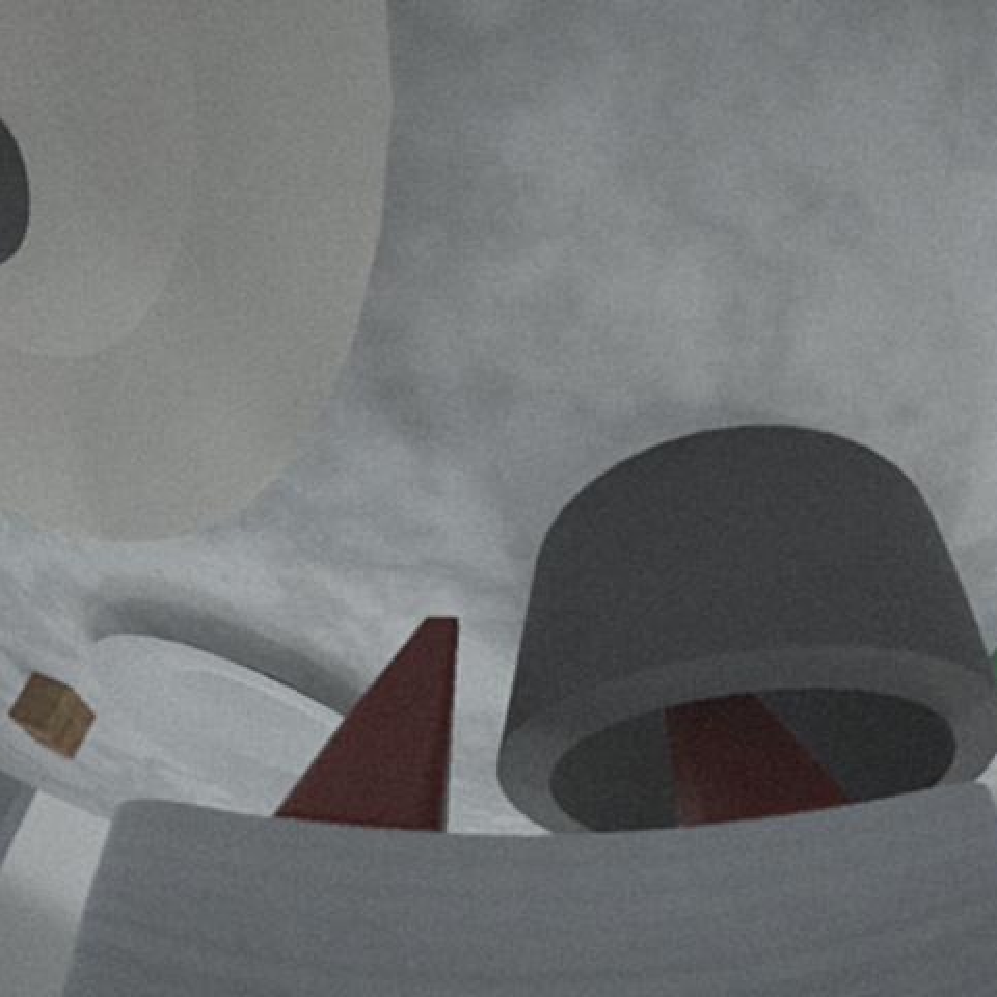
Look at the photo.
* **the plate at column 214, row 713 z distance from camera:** 22 centimeters.
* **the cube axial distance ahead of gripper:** 6 centimeters.
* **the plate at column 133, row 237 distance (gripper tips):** 11 centimeters.
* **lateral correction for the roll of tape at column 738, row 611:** Right by 2 centimeters.
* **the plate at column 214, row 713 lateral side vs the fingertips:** Left.
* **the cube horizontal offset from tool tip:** Left by 25 centimeters.
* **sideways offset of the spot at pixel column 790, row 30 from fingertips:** Right by 3 centimeters.
